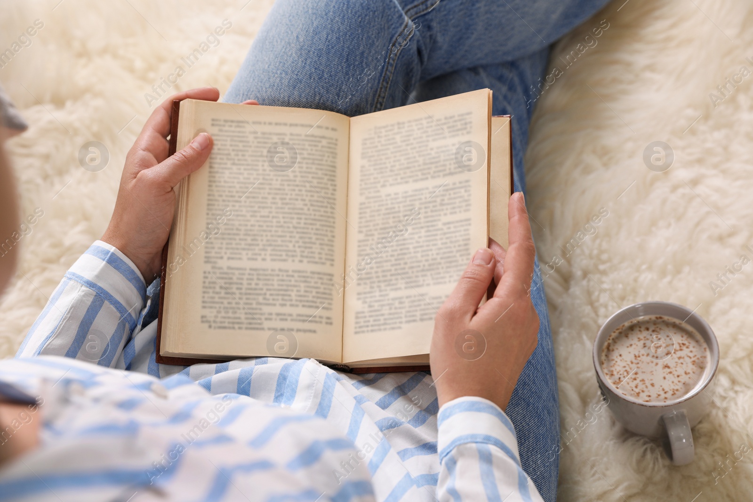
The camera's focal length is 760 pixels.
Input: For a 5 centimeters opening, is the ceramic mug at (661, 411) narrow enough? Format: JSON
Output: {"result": false}
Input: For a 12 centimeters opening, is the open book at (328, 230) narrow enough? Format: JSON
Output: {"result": false}
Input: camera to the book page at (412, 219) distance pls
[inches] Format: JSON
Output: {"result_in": 21.6}
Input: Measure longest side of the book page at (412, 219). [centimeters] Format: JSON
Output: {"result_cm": 19.3}
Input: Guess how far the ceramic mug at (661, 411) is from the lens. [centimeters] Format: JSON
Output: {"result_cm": 52.6}
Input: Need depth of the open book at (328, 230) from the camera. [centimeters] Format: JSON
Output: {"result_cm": 56.1}
